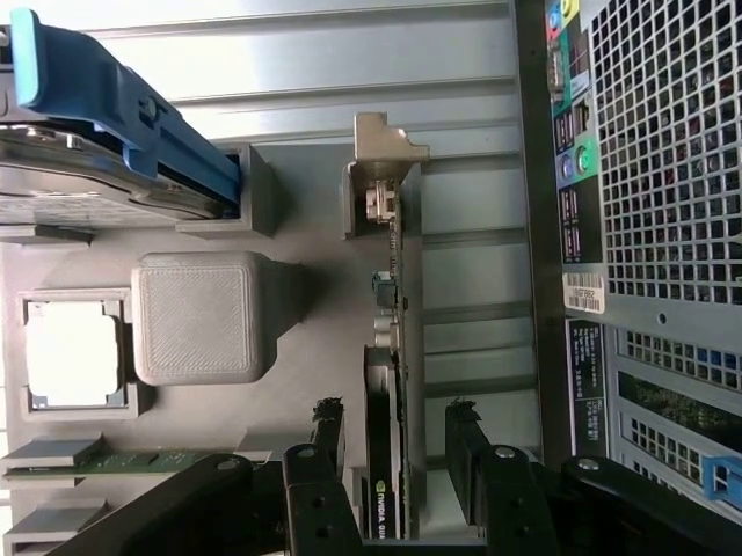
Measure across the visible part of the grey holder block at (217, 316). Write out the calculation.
Physical span ≈ 2.8 cm
Edge pixels: (216, 253), (220, 383)
Span in pixels = √((220 - 216)² + (383 - 253)²) = 130 px
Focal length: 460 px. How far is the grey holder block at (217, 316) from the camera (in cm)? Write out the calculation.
Depth = focal length · physical span / span in pixels = 460 · 2.8 / 130 = 9.9 cm
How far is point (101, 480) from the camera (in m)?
0.236
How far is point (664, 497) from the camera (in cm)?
8.7
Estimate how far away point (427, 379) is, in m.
0.245
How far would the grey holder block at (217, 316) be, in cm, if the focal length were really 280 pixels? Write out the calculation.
Depth = focal length · physical span / span in pixels = 280 · 2.8 / 130 = 6.0 cm
